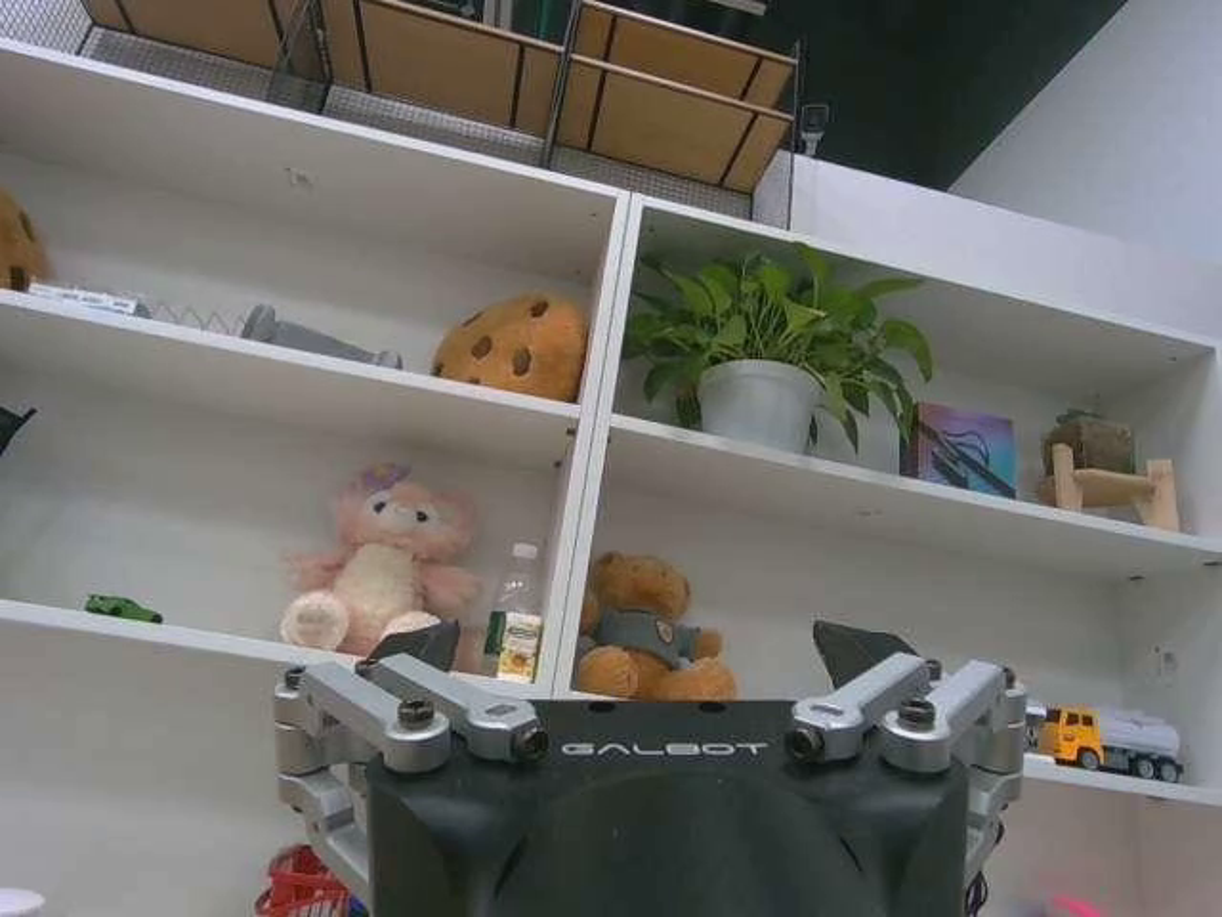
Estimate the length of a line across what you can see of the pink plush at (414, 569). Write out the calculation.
Real size ≈ 18.9 cm
Opposite edges: (333, 552), (477, 582)
Apparent size = √((477 - 333)² + (582 - 552)²) = 147 px
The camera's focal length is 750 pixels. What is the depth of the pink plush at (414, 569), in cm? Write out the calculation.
Distance from the camera = focal length × real size / apparent size = 750 × 18.9 / 147 = 96.4 cm
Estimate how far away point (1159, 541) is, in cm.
105.9
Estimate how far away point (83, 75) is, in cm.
96.4
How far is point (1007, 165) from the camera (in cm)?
259.5
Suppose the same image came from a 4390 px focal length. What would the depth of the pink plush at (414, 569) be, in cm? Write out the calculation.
Distance from the camera = focal length × real size / apparent size = 4390 × 18.9 / 147 = 564.4 cm
